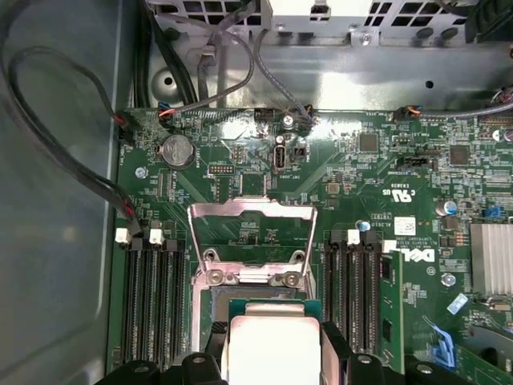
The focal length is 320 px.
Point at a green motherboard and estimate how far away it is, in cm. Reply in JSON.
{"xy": [410, 184], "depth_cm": 20.1}
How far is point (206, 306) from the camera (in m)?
0.195
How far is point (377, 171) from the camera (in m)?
0.203
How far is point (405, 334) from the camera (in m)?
0.193
